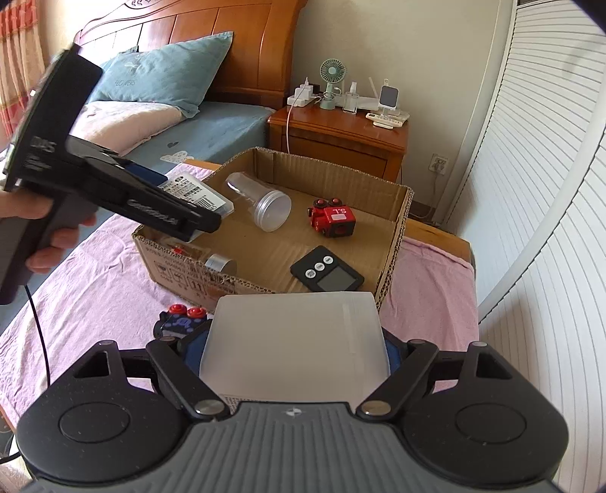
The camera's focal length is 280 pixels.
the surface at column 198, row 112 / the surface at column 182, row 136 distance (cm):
18.4
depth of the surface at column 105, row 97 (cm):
90.5
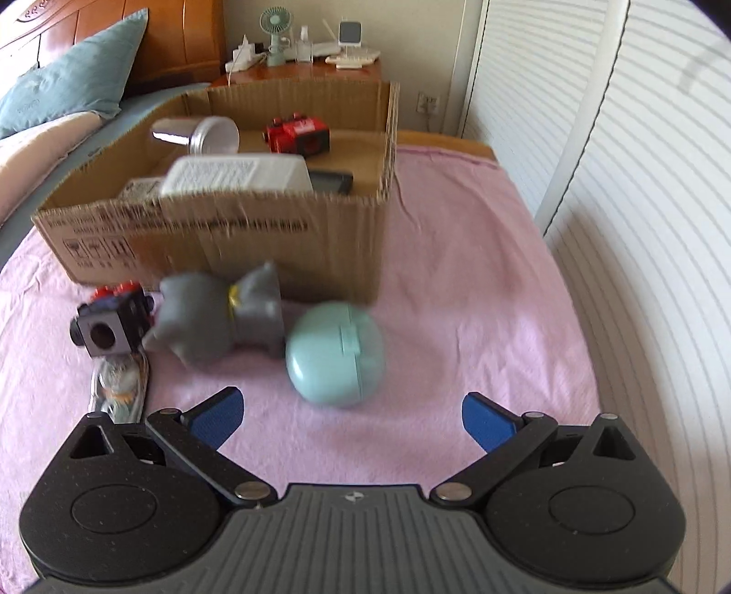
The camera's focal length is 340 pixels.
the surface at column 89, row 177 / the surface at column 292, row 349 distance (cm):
23.7
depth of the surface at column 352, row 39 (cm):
75.0
